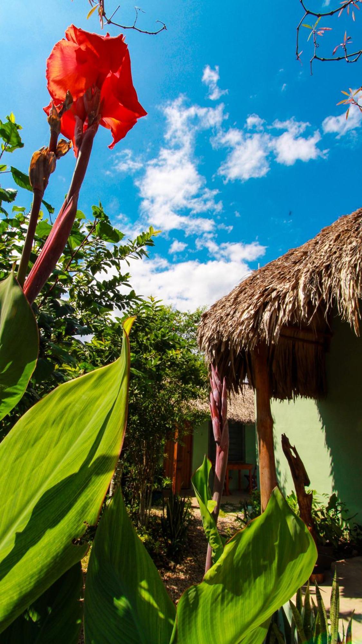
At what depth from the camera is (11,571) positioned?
228mm

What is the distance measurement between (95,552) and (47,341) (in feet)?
3.98

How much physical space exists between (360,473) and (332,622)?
2987 mm

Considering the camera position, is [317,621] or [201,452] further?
[201,452]

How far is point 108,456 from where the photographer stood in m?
0.25

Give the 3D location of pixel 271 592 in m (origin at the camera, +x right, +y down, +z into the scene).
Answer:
(0.08, 0.23, 0.28)

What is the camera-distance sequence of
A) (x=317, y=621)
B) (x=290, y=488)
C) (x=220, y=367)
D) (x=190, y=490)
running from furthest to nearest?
(x=190, y=490) > (x=290, y=488) > (x=220, y=367) > (x=317, y=621)

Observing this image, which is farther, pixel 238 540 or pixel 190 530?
pixel 190 530

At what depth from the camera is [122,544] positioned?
317 mm

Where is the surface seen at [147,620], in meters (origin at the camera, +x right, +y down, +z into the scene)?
(-0.03, 0.28, 0.31)

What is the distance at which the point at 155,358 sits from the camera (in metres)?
2.93

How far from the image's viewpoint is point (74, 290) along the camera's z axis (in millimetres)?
1846

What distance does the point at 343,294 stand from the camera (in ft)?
8.32

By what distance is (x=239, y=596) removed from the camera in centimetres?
28

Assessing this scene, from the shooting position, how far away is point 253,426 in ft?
32.2

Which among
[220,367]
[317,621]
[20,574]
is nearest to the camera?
[20,574]

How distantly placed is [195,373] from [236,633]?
181 inches

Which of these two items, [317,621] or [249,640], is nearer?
[249,640]

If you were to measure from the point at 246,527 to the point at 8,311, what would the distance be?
0.28 meters

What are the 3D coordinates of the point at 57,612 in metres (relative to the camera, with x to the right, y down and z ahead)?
(-0.11, 0.26, 0.30)

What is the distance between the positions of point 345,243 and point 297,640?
2521mm

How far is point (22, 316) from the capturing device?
27cm

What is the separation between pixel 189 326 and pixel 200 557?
29.3ft
